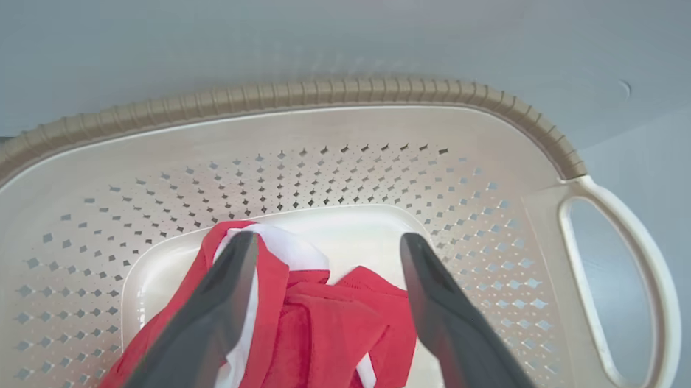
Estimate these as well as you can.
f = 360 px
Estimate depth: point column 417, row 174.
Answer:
23 cm.
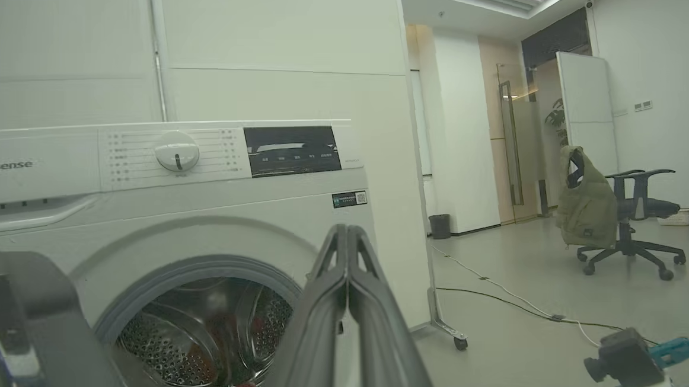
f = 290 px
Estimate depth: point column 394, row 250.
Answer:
120 cm.
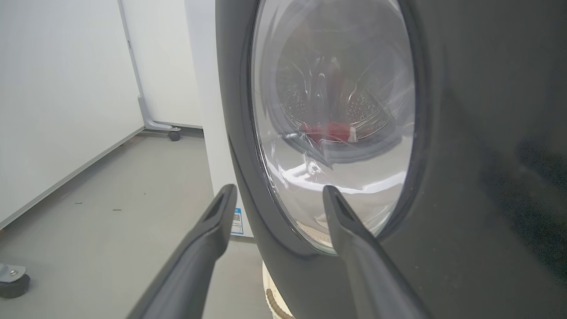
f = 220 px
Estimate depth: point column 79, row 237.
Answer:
50 cm.
